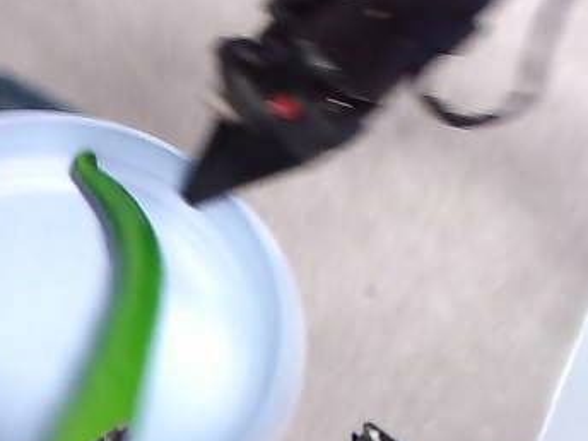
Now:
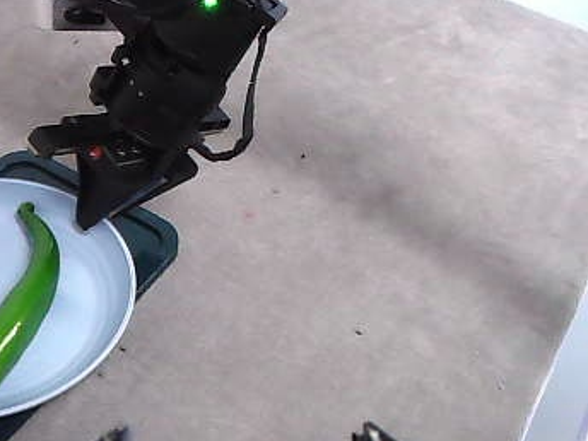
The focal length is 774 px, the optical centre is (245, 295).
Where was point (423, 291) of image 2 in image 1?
[442, 245]
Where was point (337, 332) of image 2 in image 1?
[347, 292]
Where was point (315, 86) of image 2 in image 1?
hidden
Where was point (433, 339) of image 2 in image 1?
[453, 300]
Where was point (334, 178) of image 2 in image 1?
hidden
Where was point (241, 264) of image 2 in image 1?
hidden
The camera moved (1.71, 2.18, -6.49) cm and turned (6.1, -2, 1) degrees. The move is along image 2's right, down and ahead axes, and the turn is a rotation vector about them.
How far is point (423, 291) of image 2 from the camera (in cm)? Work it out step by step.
In image 1: (442, 245)
Lens distortion: small
Corrected for the turn = (442, 245) rotated by (-6.1, 2, -1) degrees = (471, 324)
Parallax in x = 471 - 423 = 48 px
Pixels from centre = 471 - 245 = 226 px
Depth = (focal length * move right - pixels from centre * move ahead) / parallax = (774 * 1.71 - 226 * (-6.49)) / 48 = (1323.54 - (-1466.74)) / 48 = 2790.28 / 48 = 58.1 cm
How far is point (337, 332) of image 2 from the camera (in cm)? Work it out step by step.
In image 1: (347, 292)
Lens distortion: small
Corrected for the turn = (347, 292) rotated by (-6.1, 2, -1) degrees = (376, 373)
Parallax in y = 373 - 332 = 41 px
Pixels from centre = 373 - 295 = 78 px
Depth = (focal length * move down - pixels from centre * move ahead) / parallax = (774 * 2.18 - 78 * (-6.49)) / 41 = (1687.32 - (-506.22)) / 41 = 2193.54 / 41 = 53.5 cm
